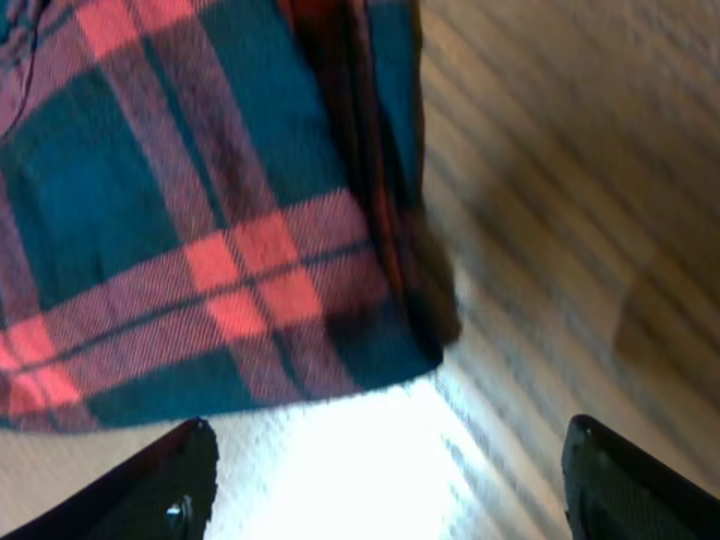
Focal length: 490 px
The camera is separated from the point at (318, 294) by 4.7 in.
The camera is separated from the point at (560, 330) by 4.6 in.
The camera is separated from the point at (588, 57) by 4.3 in.
